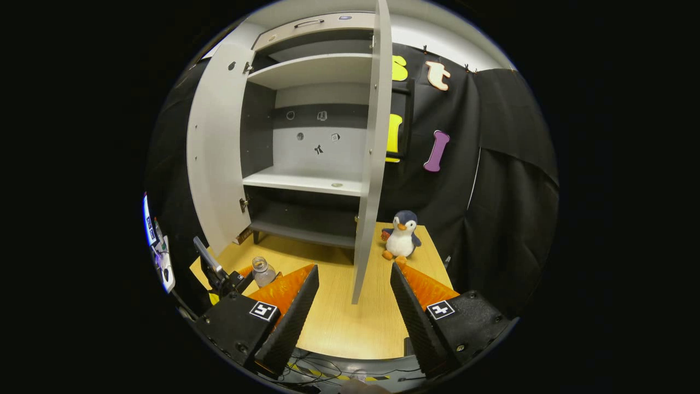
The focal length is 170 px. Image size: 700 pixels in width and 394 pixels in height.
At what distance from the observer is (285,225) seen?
563 millimetres

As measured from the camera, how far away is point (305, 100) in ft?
1.672

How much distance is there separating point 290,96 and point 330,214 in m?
0.628

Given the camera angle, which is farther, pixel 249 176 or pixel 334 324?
pixel 249 176

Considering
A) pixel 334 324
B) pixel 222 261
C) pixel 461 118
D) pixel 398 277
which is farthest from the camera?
pixel 461 118

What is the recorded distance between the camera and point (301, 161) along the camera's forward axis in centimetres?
64.4

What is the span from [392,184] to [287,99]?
793 millimetres

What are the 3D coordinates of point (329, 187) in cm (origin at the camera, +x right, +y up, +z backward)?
(-5.4, 6.5, -42.4)

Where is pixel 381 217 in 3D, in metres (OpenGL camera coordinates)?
(0.204, -0.055, -1.085)

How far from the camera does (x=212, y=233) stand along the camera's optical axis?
0.380 meters

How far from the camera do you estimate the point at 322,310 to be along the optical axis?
38.9 cm

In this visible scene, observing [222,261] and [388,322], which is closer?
[388,322]

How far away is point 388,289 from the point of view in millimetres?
479

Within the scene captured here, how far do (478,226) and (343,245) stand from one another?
0.949 m

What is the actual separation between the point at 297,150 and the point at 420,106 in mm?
753

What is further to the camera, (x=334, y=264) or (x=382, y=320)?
(x=334, y=264)

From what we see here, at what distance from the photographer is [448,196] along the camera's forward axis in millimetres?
959

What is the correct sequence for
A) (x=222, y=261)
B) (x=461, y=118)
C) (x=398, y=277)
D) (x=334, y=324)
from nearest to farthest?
(x=398, y=277)
(x=334, y=324)
(x=222, y=261)
(x=461, y=118)

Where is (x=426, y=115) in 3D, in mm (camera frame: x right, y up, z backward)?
(450, 634, -727)

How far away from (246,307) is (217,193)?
1.669 ft

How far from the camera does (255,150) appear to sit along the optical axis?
1.751 feet

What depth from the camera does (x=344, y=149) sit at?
0.596m

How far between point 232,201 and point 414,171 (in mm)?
939
